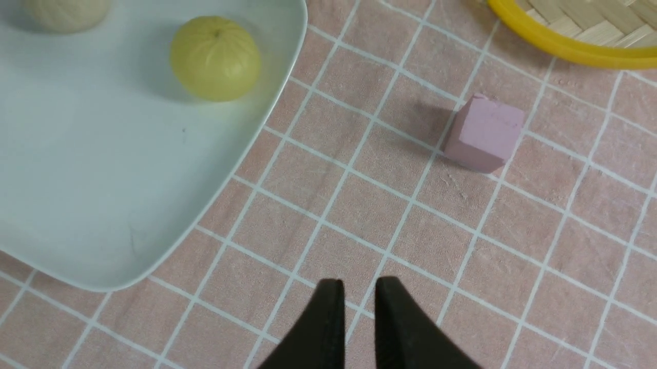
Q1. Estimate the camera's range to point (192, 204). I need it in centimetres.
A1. approx. 30.5 centimetres

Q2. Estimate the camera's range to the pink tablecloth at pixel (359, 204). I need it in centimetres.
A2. approx. 31.7 centimetres

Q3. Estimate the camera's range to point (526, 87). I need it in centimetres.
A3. approx. 33.8 centimetres

